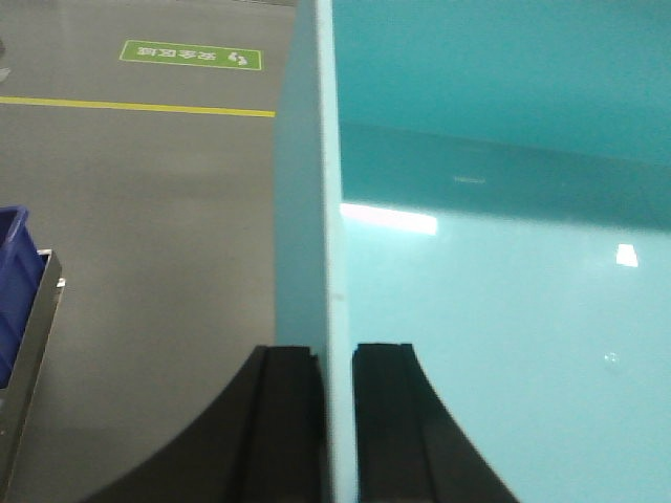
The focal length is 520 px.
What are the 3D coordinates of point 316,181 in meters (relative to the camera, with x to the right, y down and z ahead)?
(-0.002, -0.010, 0.112)

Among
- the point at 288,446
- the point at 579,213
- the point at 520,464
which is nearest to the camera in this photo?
the point at 288,446

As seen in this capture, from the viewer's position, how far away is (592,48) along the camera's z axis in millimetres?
239

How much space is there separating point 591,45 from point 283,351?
0.216 m

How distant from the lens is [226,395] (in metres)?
0.089

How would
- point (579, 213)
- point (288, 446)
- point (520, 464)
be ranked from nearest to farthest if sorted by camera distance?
point (288, 446) → point (520, 464) → point (579, 213)

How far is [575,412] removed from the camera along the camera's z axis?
0.191 meters

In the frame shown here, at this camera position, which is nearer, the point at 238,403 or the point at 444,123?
the point at 238,403

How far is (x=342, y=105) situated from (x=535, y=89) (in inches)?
3.62

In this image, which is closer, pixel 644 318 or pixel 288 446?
pixel 288 446

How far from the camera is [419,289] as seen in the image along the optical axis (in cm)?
20.0

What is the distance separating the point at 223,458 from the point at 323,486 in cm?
2.1

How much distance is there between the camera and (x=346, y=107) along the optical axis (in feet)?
0.790

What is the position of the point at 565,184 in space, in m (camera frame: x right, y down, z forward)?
(0.116, -0.021, 0.249)

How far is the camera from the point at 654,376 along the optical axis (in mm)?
222

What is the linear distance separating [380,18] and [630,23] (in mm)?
115

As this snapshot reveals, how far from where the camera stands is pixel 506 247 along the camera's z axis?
222mm

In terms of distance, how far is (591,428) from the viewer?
0.190 m

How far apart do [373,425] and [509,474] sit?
0.121 meters

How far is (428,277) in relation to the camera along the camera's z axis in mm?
204

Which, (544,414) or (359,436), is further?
(544,414)

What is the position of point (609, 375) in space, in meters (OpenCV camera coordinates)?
(0.115, 0.059, 0.210)

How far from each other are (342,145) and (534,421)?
13.9 cm
